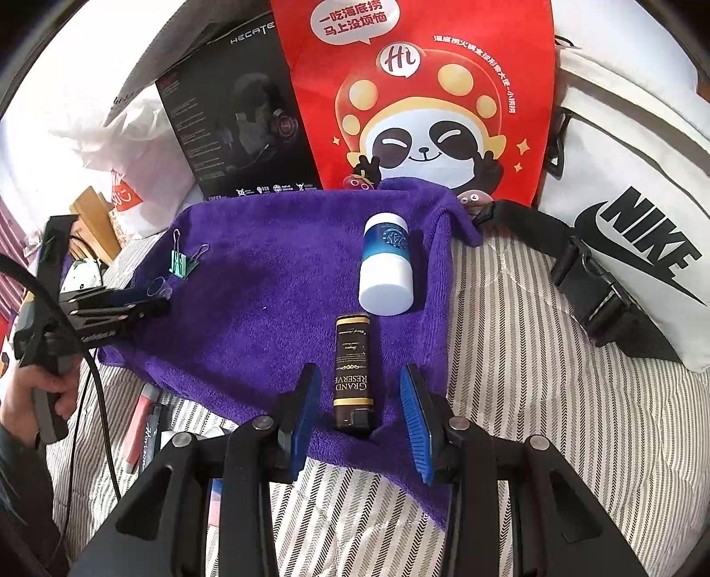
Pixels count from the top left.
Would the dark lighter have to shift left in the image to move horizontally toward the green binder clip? yes
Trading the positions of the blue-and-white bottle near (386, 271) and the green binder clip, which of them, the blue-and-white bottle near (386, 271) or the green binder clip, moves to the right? the green binder clip
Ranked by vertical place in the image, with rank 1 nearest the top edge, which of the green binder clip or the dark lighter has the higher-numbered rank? the dark lighter
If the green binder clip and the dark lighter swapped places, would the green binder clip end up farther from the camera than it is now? no
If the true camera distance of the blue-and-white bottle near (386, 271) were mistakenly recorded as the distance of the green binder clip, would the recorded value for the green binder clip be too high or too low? too low
